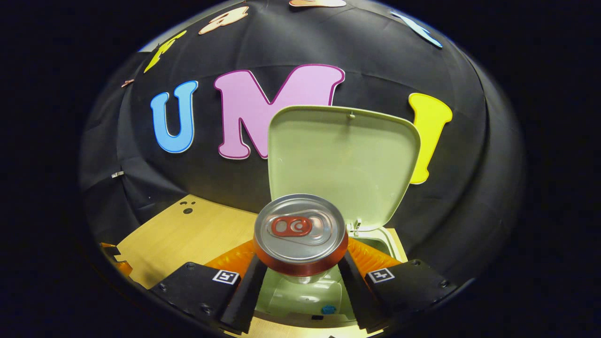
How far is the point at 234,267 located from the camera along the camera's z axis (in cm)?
7.7

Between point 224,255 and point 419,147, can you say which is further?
point 419,147

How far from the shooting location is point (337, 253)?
0.081 metres

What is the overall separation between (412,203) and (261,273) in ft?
1.733

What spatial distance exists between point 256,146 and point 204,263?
465 mm

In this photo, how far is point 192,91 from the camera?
31.0 centimetres

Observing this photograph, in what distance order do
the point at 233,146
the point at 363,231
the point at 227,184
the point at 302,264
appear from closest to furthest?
the point at 302,264 → the point at 363,231 → the point at 233,146 → the point at 227,184

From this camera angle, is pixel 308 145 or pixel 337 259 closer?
pixel 337 259

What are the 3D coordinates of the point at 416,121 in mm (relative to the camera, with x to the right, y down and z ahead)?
(283, -146, 263)

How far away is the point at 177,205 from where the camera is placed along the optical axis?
23.57 inches

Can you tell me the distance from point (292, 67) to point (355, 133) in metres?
0.268

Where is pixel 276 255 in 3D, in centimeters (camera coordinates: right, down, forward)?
(-1.4, 5.4, 7.6)

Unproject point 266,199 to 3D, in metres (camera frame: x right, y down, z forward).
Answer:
(-0.122, 0.103, 0.534)

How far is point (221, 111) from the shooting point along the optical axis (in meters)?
0.347

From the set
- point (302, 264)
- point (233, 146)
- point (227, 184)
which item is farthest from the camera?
point (227, 184)

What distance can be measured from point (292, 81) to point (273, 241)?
0.348 m

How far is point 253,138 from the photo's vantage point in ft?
1.240

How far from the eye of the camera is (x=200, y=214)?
57.9cm

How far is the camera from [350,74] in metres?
0.250

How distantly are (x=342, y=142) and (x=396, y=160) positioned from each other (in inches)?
2.82

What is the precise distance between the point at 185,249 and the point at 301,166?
56.1cm

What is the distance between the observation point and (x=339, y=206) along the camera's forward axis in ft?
0.648

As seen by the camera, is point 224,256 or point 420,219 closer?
point 224,256
